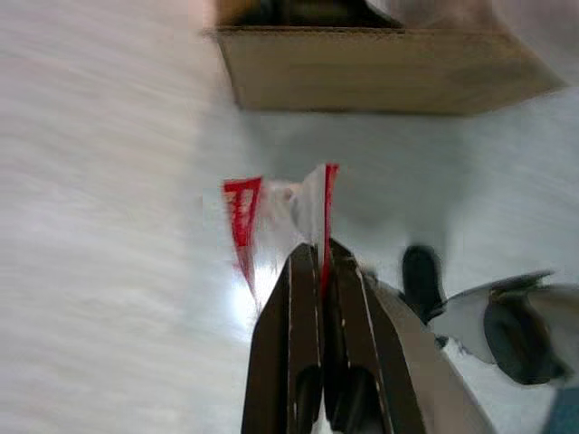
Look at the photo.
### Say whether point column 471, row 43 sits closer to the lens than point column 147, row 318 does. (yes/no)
Yes.

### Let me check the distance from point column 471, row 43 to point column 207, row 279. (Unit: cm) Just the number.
50.3

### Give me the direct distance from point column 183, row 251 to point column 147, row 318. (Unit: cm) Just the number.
12.8

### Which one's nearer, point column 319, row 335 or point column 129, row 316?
point column 319, row 335

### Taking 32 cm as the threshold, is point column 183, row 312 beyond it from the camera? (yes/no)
Yes.

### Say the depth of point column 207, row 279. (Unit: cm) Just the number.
62.9

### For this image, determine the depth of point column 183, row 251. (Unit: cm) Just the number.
62.1

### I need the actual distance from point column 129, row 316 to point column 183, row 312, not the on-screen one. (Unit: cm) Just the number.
8.6

